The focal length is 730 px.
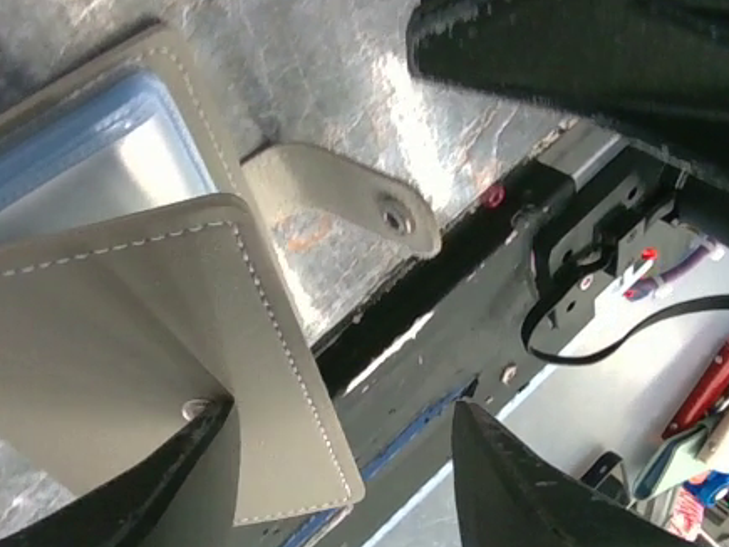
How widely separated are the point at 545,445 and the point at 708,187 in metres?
0.200

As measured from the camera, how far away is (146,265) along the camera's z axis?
11.3 cm

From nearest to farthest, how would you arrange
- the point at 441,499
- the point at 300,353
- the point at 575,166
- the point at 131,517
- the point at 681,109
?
the point at 131,517 → the point at 681,109 → the point at 300,353 → the point at 575,166 → the point at 441,499

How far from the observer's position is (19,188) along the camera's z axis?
0.135 m

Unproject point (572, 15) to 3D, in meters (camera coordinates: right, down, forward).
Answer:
(0.027, -0.033, 0.096)

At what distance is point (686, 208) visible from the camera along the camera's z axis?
320 mm

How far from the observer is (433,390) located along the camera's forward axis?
0.306 m

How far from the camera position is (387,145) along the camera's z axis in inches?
8.18

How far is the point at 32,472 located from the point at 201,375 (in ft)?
0.270

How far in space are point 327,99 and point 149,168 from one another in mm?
54

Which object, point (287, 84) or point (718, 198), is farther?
point (718, 198)

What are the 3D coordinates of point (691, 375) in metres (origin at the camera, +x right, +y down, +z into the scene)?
(0.264, 0.083, 0.587)

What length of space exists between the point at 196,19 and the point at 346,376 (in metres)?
0.146

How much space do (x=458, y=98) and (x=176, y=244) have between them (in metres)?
0.129

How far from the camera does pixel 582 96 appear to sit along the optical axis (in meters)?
0.110

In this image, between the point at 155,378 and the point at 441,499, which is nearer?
the point at 155,378

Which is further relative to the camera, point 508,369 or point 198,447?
point 508,369

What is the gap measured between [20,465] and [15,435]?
37 mm

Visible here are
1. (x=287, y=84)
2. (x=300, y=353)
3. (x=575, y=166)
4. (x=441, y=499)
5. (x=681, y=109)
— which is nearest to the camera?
(x=681, y=109)

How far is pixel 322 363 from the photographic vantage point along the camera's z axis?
0.840 feet

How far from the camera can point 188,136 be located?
0.507 ft

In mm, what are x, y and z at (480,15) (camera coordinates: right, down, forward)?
(16, -35, 101)

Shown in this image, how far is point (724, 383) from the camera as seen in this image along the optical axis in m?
0.611
